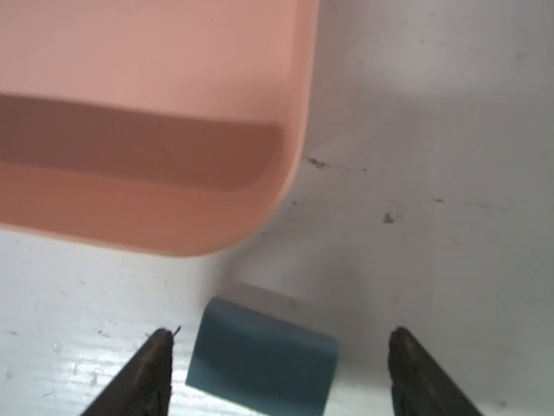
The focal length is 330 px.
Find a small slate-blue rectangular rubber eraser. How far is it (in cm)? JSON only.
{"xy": [263, 362], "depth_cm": 10.1}
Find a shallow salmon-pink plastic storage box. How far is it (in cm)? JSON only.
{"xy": [70, 30], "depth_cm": 11.2}
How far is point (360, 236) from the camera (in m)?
0.109
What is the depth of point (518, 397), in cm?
10.4
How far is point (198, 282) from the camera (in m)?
0.112
